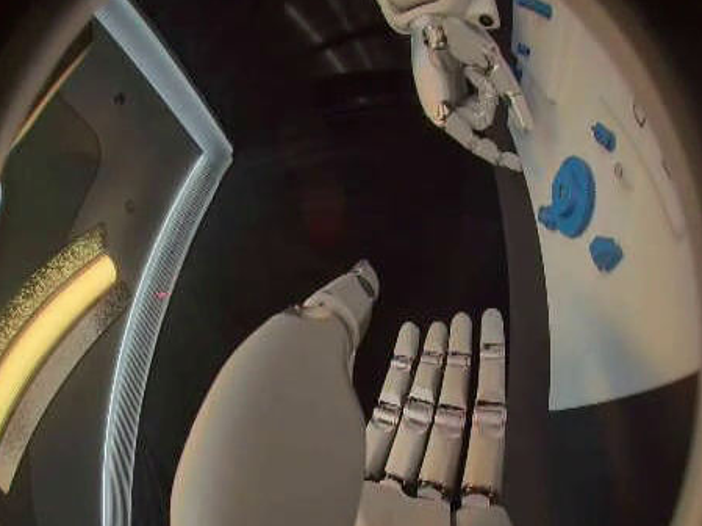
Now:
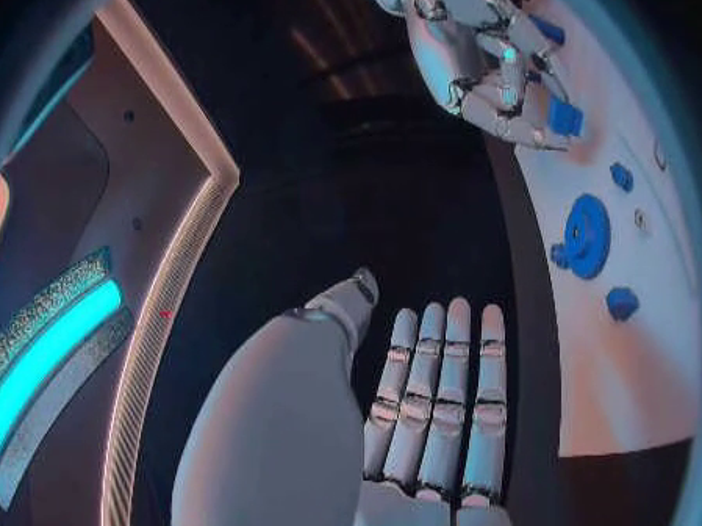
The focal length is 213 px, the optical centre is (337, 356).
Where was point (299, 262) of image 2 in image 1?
[294, 235]
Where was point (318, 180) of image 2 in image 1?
[313, 154]
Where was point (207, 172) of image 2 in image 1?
[199, 150]
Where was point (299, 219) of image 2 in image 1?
[294, 193]
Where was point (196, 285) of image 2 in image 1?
[191, 263]
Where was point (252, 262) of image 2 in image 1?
[247, 236]
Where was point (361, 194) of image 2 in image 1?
[357, 168]
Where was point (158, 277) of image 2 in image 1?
[153, 257]
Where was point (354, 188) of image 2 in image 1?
[349, 161]
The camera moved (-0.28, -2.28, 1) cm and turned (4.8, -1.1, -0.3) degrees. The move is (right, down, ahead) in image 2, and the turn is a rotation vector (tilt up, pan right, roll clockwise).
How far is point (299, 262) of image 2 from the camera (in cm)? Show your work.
In image 1: (294, 235)
Lens distortion: too large to triangulate
Estimated depth ≈ 94.4 cm
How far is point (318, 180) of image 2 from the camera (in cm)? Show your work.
In image 1: (313, 154)
Lens distortion: too large to triangulate
Estimated depth ≈ 107.9 cm
